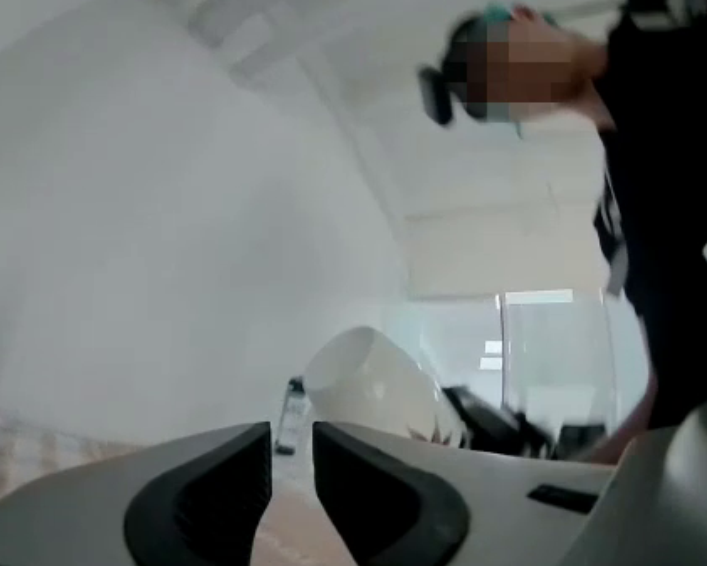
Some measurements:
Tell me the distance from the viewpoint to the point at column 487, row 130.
1.89 m
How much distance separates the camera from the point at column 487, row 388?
2.76 m
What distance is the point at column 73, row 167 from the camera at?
0.28 m
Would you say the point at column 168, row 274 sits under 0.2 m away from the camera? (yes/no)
no
